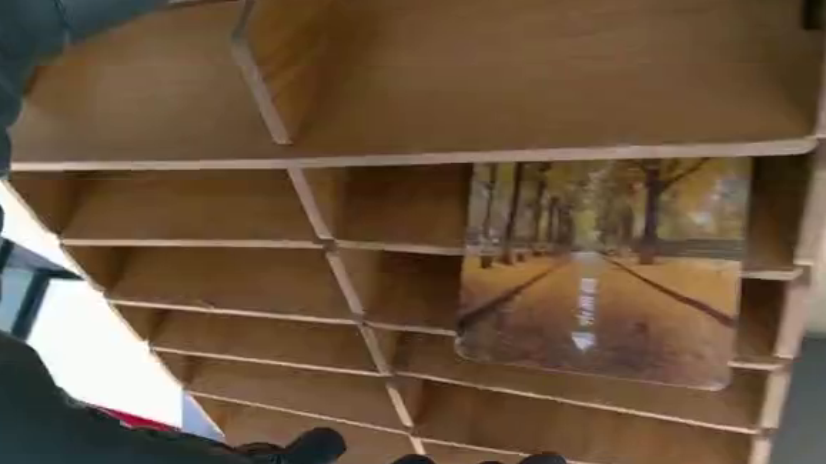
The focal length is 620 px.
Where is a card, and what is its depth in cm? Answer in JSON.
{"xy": [599, 294], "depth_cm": 12.2}
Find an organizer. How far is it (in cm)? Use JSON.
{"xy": [250, 137], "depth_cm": 13.6}
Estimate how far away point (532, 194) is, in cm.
12.7
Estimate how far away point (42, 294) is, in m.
2.47
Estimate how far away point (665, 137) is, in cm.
10.0
